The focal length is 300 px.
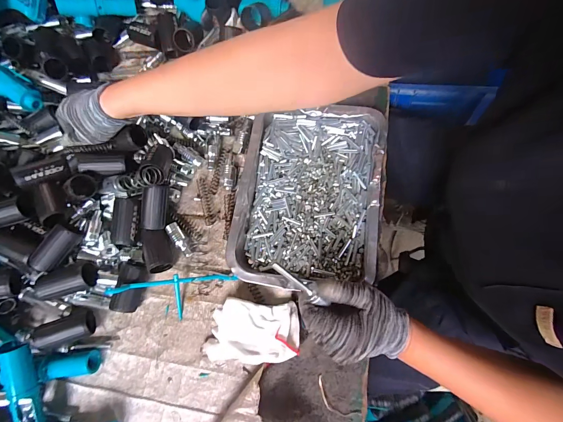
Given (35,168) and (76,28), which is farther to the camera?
(76,28)

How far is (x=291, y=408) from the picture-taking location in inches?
13.45

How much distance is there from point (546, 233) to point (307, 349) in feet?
0.889

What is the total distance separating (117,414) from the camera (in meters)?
0.386

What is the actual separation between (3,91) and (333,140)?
0.498m

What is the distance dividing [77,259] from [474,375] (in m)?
0.501

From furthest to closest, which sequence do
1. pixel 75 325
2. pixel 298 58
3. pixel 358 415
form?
pixel 75 325
pixel 358 415
pixel 298 58

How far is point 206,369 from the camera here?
0.382 metres

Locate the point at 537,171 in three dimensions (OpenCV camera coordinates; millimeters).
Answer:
(205, -32, 238)

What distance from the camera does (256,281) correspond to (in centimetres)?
36.6

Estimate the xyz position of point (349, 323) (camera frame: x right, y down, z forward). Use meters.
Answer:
(0.067, 0.111, 0.292)

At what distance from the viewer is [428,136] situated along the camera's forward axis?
59.3 cm

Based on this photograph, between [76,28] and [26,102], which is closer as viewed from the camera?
[26,102]

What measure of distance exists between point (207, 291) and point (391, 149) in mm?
460

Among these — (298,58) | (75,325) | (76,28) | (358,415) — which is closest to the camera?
(298,58)

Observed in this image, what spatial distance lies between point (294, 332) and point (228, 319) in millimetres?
83

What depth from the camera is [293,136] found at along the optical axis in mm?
426

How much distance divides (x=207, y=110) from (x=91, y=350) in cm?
35.2

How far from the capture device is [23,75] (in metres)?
0.477

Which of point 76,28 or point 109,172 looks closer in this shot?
point 109,172

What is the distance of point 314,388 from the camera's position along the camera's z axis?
35.6cm

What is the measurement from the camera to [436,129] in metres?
0.586

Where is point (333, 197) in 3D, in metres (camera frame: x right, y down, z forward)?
(0.072, -0.019, 0.408)
